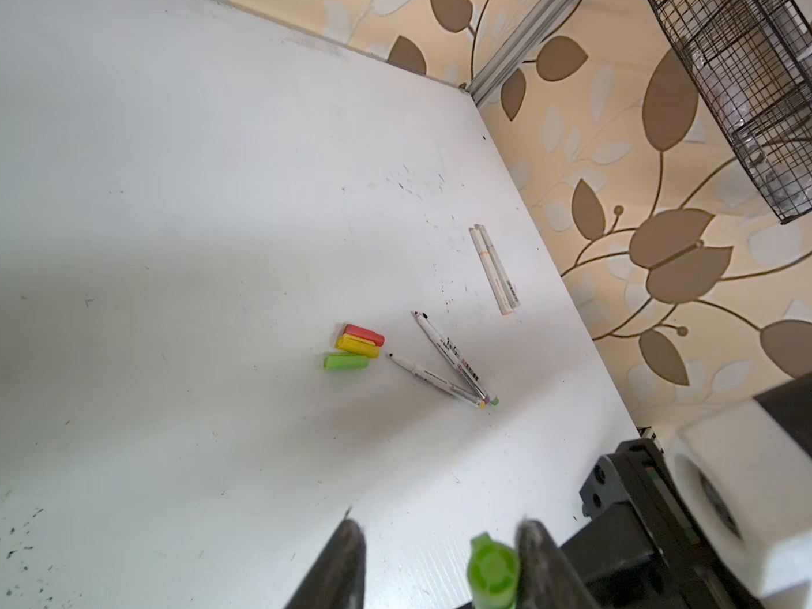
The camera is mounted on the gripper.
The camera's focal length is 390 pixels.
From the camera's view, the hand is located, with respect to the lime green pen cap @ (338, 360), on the right.
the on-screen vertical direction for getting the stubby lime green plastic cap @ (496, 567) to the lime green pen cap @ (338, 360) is up
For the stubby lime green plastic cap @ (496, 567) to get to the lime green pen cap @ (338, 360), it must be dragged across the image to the left.
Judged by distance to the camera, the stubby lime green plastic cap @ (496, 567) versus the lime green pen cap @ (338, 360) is closer.
